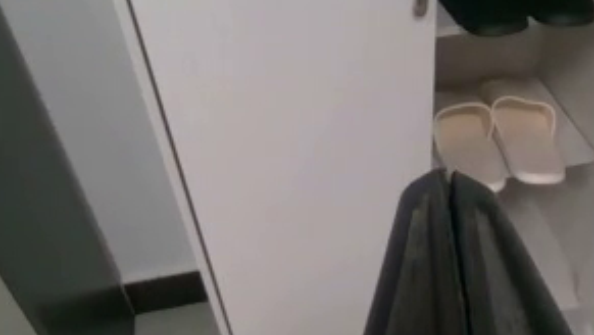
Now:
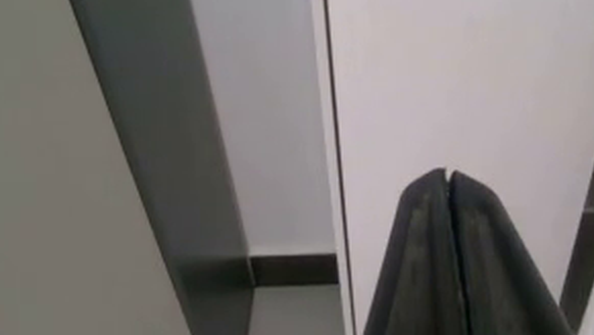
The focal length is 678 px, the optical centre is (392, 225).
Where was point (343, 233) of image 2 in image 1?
[202, 249]
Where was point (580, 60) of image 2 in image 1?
[397, 45]
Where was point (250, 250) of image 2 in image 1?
[122, 277]
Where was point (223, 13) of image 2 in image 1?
[49, 38]
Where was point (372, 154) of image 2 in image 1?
[212, 162]
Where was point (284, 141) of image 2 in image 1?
[140, 163]
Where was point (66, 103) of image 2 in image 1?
out of view
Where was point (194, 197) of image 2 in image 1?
[44, 231]
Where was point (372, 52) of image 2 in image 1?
[189, 60]
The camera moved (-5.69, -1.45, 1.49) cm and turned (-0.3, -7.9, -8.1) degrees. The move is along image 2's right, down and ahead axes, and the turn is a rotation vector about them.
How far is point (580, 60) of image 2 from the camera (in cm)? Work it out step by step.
In image 1: (397, 45)
Lens distortion: small
Corrected for the turn = (397, 45) rotated by (0.3, 7.9, 8.1) degrees = (517, 48)
Shift in x = 517 − 580 = -63 px
Pixels from centre = 517 − 392 = 125 px
Depth = (focal length × move right − pixels from centre × move ahead) / shift = (678 × (-5.69) − 125 × 1.49) / (-63) = (-3857.82 − 186.25) / (-63) = -4044.07 / (-63) = 64.2 cm
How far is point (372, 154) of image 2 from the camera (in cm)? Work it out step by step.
In image 1: (212, 162)
Lens distortion: small
Corrected for the turn = (212, 162) rotated by (0.3, 7.9, 8.1) degrees = (319, 142)
Shift in x = 319 − 372 = -53 px
Pixels from centre = 319 − 392 = -73 px
Depth = (focal length × move right − pixels from centre × move ahead) / shift = (678 × (-5.69) − (-73) × 1.49) / (-53) = (-3857.82 − (-108.77)) / (-53) = -3749.05 / (-53) = 70.7 cm
